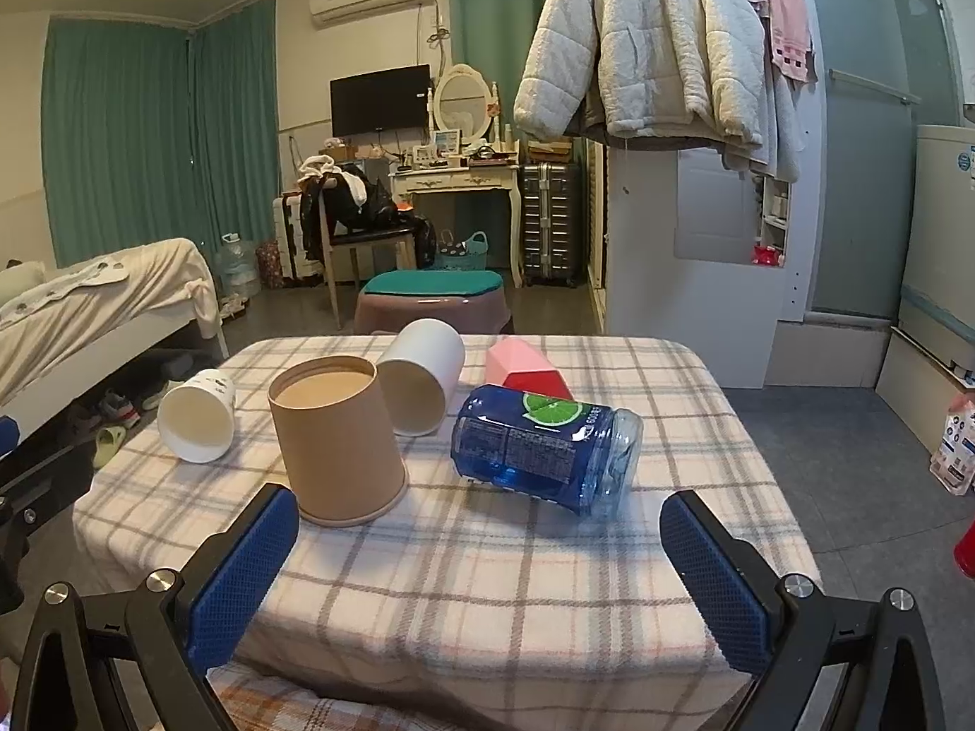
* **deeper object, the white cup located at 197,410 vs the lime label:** white cup
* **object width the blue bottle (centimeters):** 6.0
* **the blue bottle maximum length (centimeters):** 11.1
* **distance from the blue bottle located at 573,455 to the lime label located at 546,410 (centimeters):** 3.7
